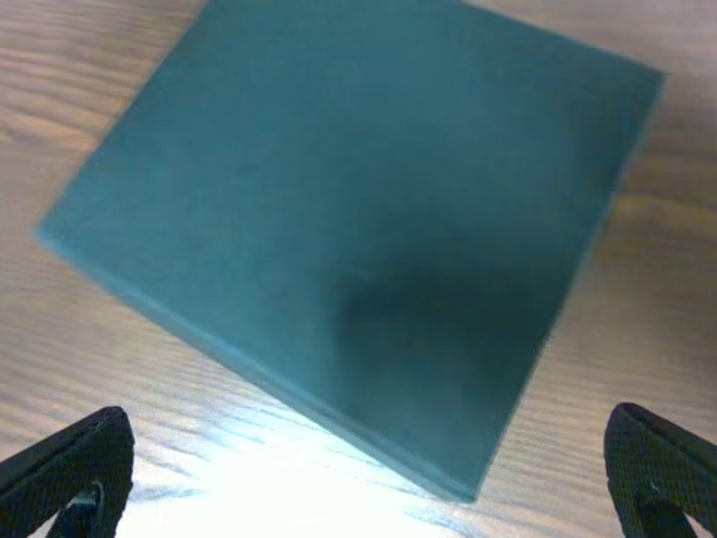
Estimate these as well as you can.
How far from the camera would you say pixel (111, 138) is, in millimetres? 216 millimetres
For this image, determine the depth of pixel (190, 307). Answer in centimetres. 18.9 centimetres
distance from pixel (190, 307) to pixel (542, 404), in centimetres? 17.9 centimetres
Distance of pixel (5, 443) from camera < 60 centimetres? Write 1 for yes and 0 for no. 1
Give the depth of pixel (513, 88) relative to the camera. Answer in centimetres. 19.6 centimetres
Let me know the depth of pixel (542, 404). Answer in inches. 9.8 inches
